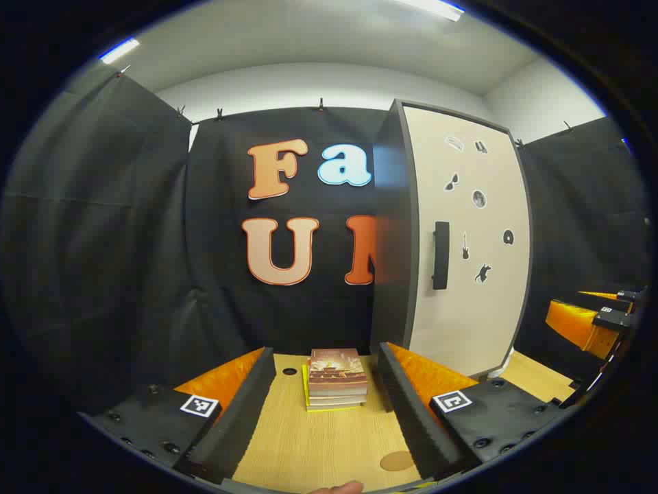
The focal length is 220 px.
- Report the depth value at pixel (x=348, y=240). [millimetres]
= 862
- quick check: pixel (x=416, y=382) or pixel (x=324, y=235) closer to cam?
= pixel (x=416, y=382)
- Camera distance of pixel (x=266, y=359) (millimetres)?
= 122
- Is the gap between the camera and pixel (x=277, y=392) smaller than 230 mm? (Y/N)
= N
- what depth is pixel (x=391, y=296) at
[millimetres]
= 528
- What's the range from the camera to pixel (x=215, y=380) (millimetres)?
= 86
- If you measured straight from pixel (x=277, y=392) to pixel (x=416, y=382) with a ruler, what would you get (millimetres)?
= 696
